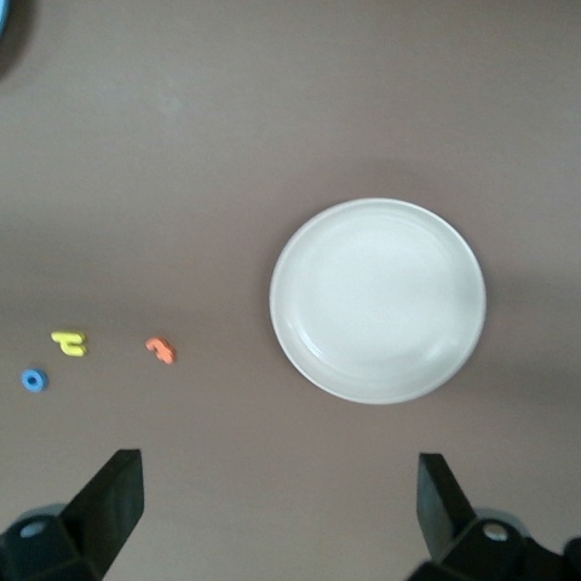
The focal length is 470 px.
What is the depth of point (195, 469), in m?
0.533
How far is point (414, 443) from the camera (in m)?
0.497
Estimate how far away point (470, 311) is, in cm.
44.1
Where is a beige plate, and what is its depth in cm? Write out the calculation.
Location: (377, 300)
Opposite edges: (269, 301), (485, 301)
Apparent size = 485 - 269 = 216 px
Real size ≈ 20.2 cm
Distance = focal length × real size / apparent size = 470 × 20.2 / 216 = 44.0 cm
